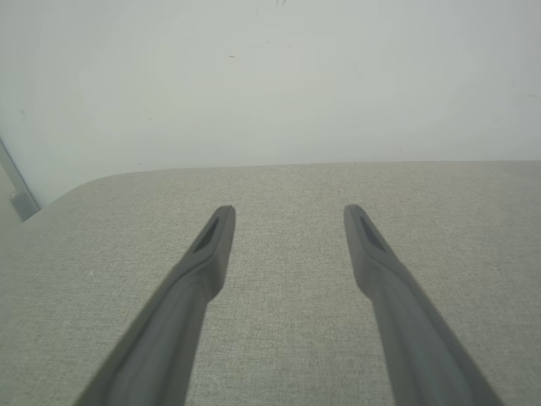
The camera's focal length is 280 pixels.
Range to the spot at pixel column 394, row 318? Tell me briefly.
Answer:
About 6 centimetres from the camera.
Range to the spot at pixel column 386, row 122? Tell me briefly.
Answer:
About 60 centimetres from the camera.
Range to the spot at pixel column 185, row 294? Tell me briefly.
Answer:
About 7 centimetres from the camera.
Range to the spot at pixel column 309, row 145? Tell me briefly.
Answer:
About 64 centimetres from the camera.
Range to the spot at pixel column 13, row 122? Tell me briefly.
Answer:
About 71 centimetres from the camera.
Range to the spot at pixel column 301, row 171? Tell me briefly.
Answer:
About 44 centimetres from the camera.
